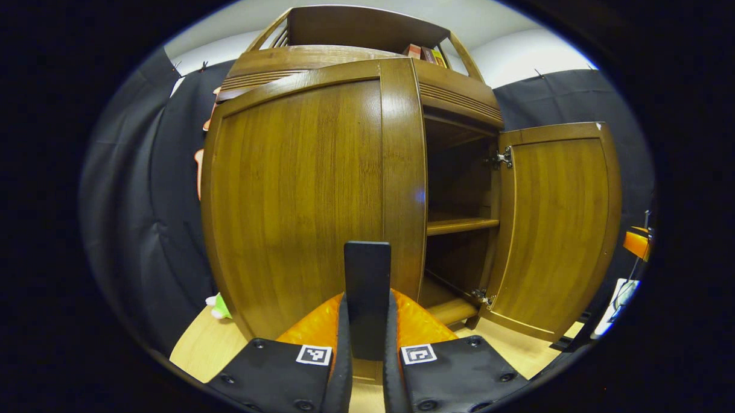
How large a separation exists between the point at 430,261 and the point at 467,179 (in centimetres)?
37.7

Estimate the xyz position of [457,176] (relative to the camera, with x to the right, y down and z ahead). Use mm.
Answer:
(255, -95, 501)

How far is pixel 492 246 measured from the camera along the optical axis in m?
0.38

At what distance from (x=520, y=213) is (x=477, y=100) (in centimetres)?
28.3

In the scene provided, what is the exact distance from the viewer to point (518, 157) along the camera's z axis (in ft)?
0.98

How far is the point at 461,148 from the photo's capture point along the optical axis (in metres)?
0.47

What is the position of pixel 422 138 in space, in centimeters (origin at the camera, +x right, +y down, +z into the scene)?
(4.6, -6.5, 14.8)

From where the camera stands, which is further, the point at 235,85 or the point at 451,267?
the point at 451,267

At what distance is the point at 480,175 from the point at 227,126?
20.28 inches

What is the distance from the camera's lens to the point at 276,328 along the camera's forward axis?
207mm

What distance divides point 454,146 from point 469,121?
193mm

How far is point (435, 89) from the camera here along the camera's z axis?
0.28 metres

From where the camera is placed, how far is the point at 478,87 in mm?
309

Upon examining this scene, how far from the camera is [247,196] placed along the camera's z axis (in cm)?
19.3

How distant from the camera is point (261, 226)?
0.629 feet

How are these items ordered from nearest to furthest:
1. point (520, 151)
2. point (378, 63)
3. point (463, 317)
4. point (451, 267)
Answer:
1. point (378, 63)
2. point (520, 151)
3. point (463, 317)
4. point (451, 267)

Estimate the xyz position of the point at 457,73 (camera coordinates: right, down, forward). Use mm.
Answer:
(200, -334, 292)

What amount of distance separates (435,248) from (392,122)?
578mm

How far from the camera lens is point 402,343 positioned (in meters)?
0.07

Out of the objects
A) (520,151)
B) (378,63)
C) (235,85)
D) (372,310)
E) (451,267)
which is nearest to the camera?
(372,310)

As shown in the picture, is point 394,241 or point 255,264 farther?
point 255,264

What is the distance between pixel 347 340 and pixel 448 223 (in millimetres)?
334

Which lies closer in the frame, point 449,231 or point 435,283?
point 449,231
